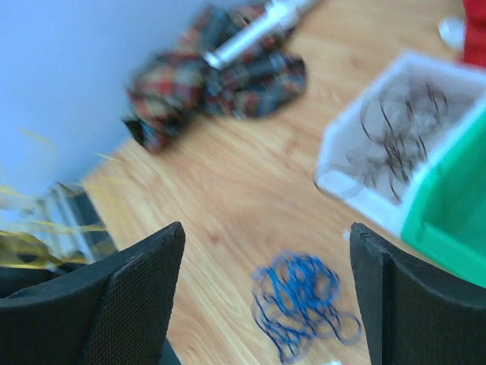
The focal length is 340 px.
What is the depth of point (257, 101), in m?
0.537
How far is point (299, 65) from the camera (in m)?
0.563
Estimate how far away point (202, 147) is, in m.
0.567
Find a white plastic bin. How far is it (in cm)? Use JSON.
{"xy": [431, 120], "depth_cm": 41.8}
